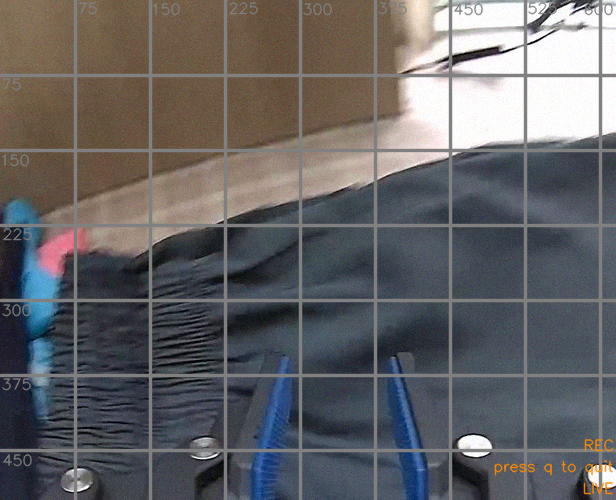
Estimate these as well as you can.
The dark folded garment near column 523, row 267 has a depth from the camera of 9.6 inches.
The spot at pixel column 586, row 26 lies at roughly 18.6 inches from the camera.
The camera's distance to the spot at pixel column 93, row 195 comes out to 14.3 inches.
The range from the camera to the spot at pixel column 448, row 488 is 2.5 inches.
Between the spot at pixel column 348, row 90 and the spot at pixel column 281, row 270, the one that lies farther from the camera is the spot at pixel column 348, row 90.
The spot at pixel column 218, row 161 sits 14.4 inches from the camera.
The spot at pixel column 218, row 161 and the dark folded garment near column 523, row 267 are 10.2 inches apart.
